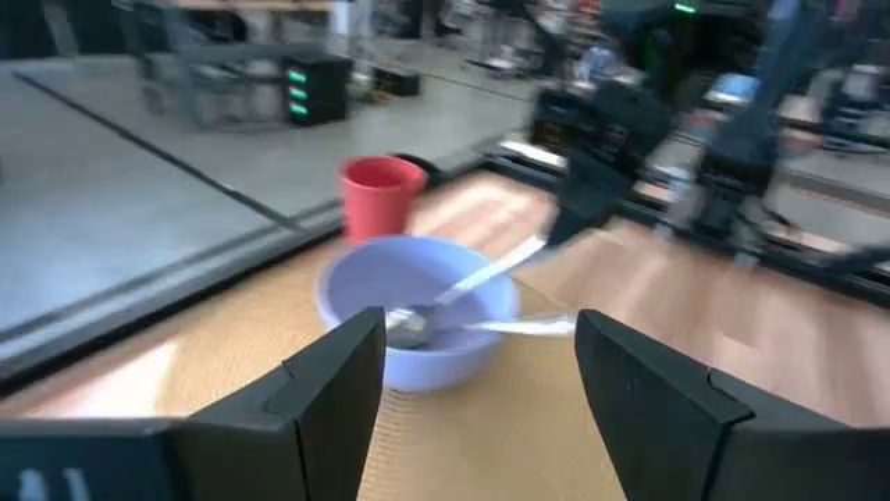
### Find: distance between gripper tips and the red cup seen at (371, 221). Measure in millimetres. Use a full sentence.
Measured at the fingertips, my distance to the red cup seen at (371, 221) is 351 mm.

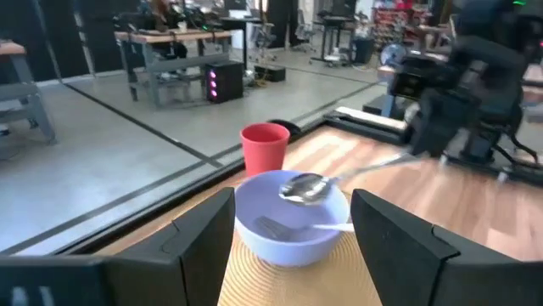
### Find: distance between gripper tips and the lavender bowl seen at (308, 246). Measure in millimetres. Use a full sentence.
Measured at the fingertips, my distance to the lavender bowl seen at (308, 246) is 211 mm.

